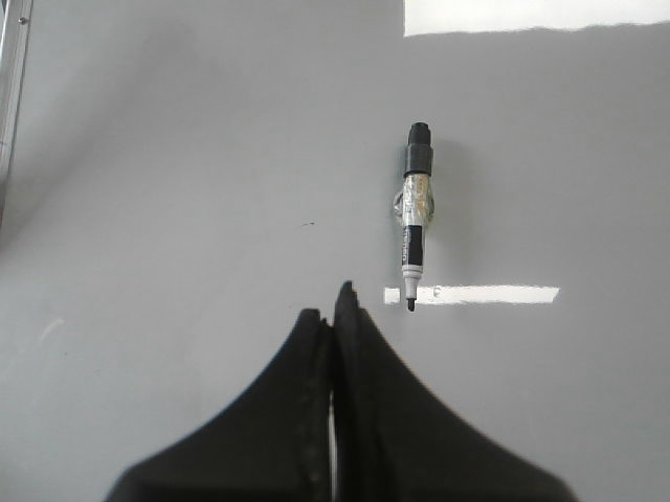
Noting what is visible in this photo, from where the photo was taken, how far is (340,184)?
0.39 meters

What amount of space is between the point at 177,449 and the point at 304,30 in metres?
0.40

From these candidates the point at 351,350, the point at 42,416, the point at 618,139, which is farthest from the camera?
the point at 618,139

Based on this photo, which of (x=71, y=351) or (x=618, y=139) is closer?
(x=71, y=351)

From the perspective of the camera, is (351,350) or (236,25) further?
(236,25)

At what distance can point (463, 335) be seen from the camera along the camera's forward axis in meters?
0.36

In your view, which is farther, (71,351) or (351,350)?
(71,351)

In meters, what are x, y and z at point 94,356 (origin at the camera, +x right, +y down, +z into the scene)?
(-0.169, 0.090, 0.363)

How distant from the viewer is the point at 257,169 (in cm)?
39.0

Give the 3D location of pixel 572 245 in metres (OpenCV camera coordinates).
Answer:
(0.172, 0.013, 0.376)

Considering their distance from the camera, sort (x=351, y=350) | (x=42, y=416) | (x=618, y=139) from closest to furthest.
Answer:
(x=351, y=350), (x=42, y=416), (x=618, y=139)

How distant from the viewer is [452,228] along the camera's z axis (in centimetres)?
38.0

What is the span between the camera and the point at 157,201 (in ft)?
1.26

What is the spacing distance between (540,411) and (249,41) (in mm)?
349

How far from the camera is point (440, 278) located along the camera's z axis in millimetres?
373

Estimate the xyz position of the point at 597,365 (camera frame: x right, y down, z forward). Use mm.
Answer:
(181, 95, 358)

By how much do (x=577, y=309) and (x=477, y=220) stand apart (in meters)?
0.09

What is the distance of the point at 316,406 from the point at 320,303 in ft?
0.96

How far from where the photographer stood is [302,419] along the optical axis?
72mm

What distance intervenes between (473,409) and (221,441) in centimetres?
32.4

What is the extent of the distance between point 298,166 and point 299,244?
0.06 m

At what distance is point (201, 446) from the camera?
0.208 feet

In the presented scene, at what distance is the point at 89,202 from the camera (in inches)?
15.16
